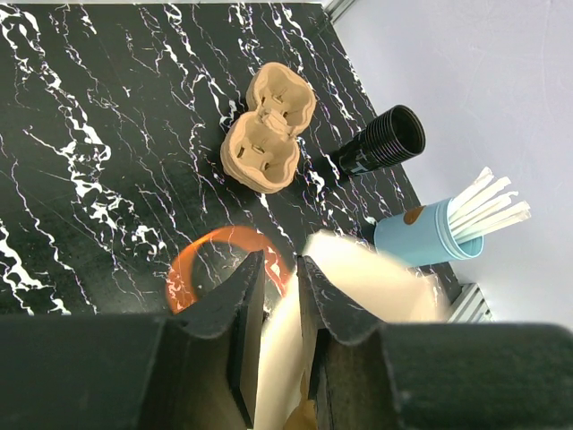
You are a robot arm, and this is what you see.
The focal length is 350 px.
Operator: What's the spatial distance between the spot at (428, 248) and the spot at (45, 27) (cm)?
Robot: 63.4 cm
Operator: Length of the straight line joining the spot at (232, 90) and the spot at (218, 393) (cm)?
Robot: 57.4 cm
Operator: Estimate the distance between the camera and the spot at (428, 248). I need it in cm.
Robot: 58.8 cm
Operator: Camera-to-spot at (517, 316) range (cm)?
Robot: 80.1 cm
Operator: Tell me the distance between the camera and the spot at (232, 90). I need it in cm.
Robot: 57.4 cm
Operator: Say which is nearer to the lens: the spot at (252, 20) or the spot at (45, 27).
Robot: The spot at (45, 27)
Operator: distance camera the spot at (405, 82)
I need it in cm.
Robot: 77.2 cm
